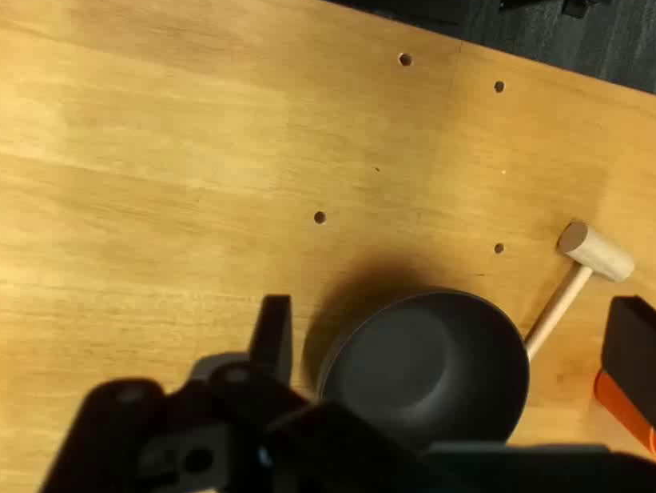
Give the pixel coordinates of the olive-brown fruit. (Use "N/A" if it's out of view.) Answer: N/A
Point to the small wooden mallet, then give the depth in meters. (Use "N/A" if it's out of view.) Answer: [595, 252], 0.49m
